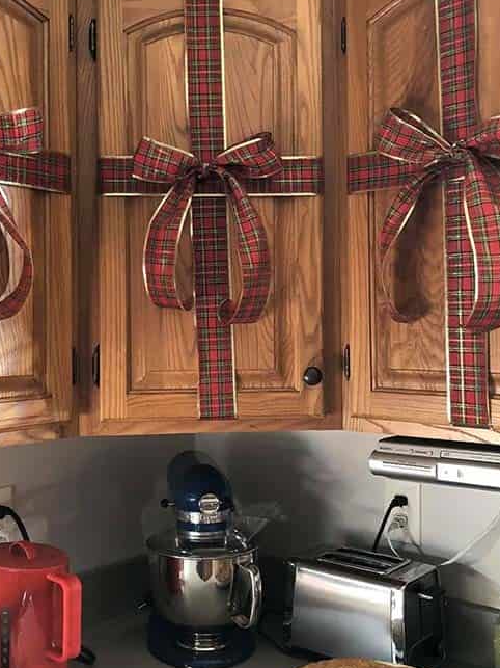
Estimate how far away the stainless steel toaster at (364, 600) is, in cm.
146.0
